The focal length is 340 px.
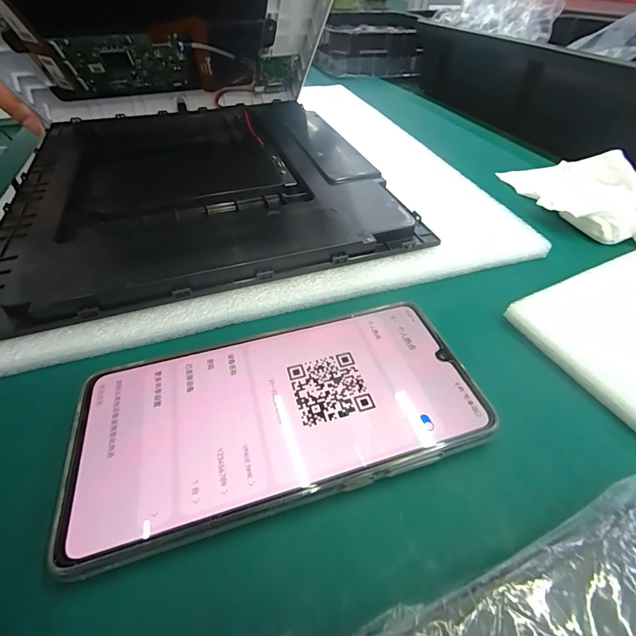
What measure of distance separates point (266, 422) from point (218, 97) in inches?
14.78

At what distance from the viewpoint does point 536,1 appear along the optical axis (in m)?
0.426

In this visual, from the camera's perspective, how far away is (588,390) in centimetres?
14.3

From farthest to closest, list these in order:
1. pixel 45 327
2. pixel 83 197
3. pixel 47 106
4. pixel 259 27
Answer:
pixel 47 106
pixel 259 27
pixel 83 197
pixel 45 327

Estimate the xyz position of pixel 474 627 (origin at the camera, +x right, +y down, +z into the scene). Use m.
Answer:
(0.039, 0.077, 0.086)

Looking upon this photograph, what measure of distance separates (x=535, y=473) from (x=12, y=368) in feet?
0.705

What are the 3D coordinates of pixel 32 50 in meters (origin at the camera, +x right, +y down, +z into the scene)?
(-0.210, -0.198, 0.255)

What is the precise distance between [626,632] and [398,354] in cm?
9.7

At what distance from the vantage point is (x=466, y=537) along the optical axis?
0.358 feet

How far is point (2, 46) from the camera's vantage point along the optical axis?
0.252 metres

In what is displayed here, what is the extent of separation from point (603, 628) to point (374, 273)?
0.488 ft

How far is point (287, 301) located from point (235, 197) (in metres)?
0.096

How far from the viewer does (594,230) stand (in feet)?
0.706

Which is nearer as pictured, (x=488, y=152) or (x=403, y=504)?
(x=403, y=504)

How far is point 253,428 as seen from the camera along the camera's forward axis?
0.125 meters

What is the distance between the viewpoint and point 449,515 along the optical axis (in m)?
0.113

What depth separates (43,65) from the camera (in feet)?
0.886

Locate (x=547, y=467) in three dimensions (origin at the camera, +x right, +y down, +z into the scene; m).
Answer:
(0.084, 0.055, 0.126)

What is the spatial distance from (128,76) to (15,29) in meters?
0.078

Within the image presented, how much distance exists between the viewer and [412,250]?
0.197 metres

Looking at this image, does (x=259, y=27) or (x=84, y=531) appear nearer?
(x=84, y=531)

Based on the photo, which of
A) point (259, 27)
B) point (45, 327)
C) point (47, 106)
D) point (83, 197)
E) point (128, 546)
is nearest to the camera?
point (128, 546)

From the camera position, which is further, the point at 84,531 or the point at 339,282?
the point at 339,282
